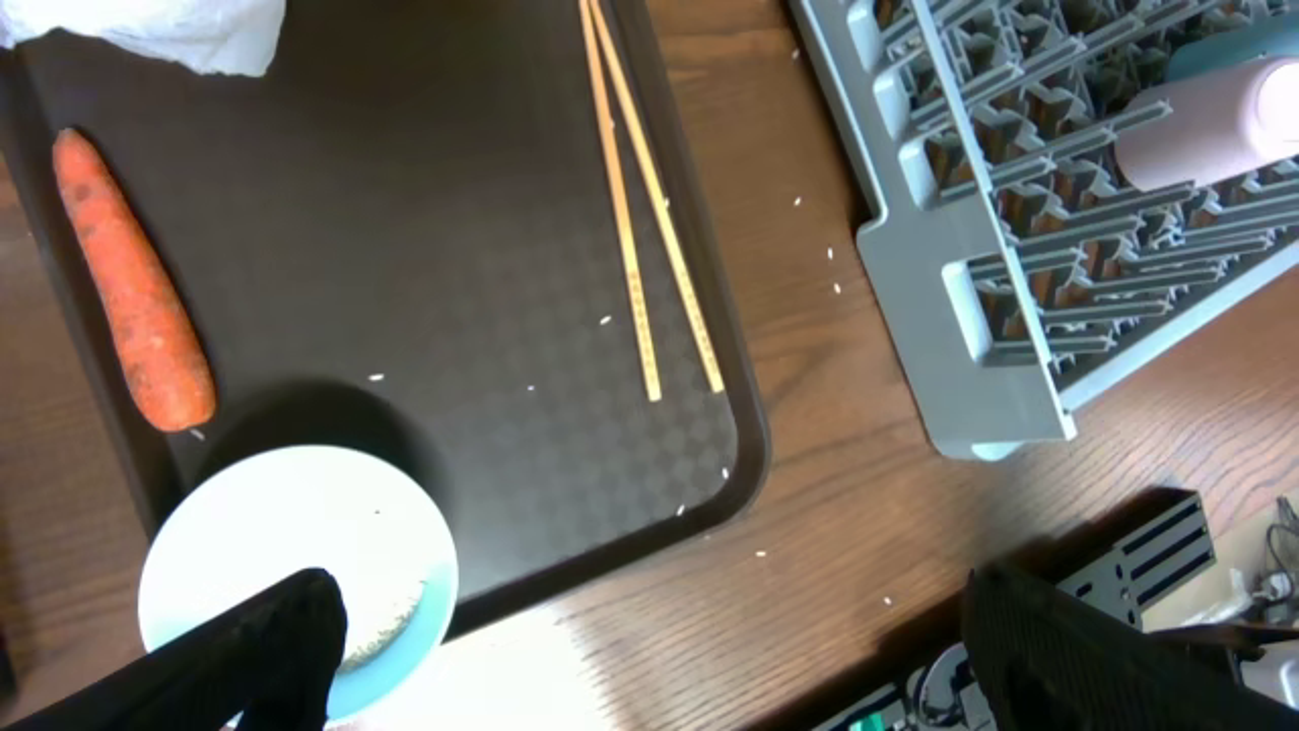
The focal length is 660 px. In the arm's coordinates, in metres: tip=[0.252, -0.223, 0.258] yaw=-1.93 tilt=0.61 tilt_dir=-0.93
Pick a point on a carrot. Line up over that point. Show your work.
Carrot: pixel (155, 342)
Going straight down, the gripper lands at: (474, 451)
Offset right in the picture ≈ -0.134 m
Offset up in the picture ≈ 0.050 m
Picture right, in the arm's axes = (cos(yaw), sin(yaw)) = (cos(-1.93), sin(-1.93)) = (-0.352, -0.936)
Picture up, in the arm's axes = (-sin(yaw), cos(yaw)) = (0.936, -0.352)
Move = offset right × picture right + offset up × picture up = -0.134 × (-0.352, -0.936) + 0.050 × (0.936, -0.352) = (0.094, 0.108) m
New position = tip + move = (0.252, -0.223) + (0.094, 0.108) = (0.346, -0.115) m
Distance to move = √(0.094² + 0.108²) = 0.143 m
Lined up before the move (within 0.02 m)? 0.143 ≥ 0.02, so no
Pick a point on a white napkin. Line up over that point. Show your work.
White napkin: pixel (210, 33)
Going straight down, the gripper lands at: (474, 451)
Offset right in the picture ≈ -0.121 m
Offset up in the picture ≈ 0.192 m
Picture right, in the arm's axes = (cos(yaw), sin(yaw)) = (cos(-1.93), sin(-1.93)) = (-0.352, -0.936)
Picture up, in the arm's axes = (-sin(yaw), cos(yaw)) = (0.936, -0.352)
Move = offset right × picture right + offset up × picture up = -0.121 × (-0.352, -0.936) + 0.192 × (0.936, -0.352) = (0.222, 0.046) m
New position = tip + move = (0.252, -0.223) + (0.222, 0.046) = (0.474, -0.177) m
Distance to move = √(0.222² + 0.046²) = 0.227 m
Lined up before the move (within 0.02 m)? 0.227 ≥ 0.02, so no
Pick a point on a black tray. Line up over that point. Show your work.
Black tray: pixel (368, 193)
Going straight down, the gripper lands at: (474, 451)
Offset right in the picture ≈ -0.054 m
Offset up in the picture ≈ 0.128 m
Picture right, in the arm's axes = (cos(yaw), sin(yaw)) = (cos(-1.93), sin(-1.93)) = (-0.352, -0.936)
Picture up, in the arm's axes = (-sin(yaw), cos(yaw)) = (0.936, -0.352)
Move = offset right × picture right + offset up × picture up = -0.054 × (-0.352, -0.936) + 0.128 × (0.936, -0.352) = (0.139, 0.005) m
New position = tip + move = (0.252, -0.223) + (0.139, 0.005) = (0.391, -0.218) m
Distance to move = √(0.139² + 0.005²) = 0.139 m
Lined up before the move (within 0.02 m)? 0.139 ≥ 0.02, so no
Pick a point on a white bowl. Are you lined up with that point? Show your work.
White bowl: pixel (309, 506)
Going straight down, the gripper lands at: (474, 451)
Offset right in the picture ≈ -0.075 m
Offset up in the picture ≈ -0.024 m
Picture right, in the arm's axes = (cos(yaw), sin(yaw)) = (cos(-1.93), sin(-1.93)) = (-0.352, -0.936)
Picture up, in the arm's axes = (-sin(yaw), cos(yaw)) = (0.936, -0.352)
Move = offset right × picture right + offset up × picture up = -0.075 × (-0.352, -0.936) + (-0.024) × (0.936, -0.352) = (0.004, 0.079) m
New position = tip + move = (0.252, -0.223) + (0.004, 0.079) = (0.256, -0.144) m
Distance to move = √(0.004² + 0.079²) = 0.079 m
Lined up (within 0.02 m)? 0.079 ≥ 0.02, so no
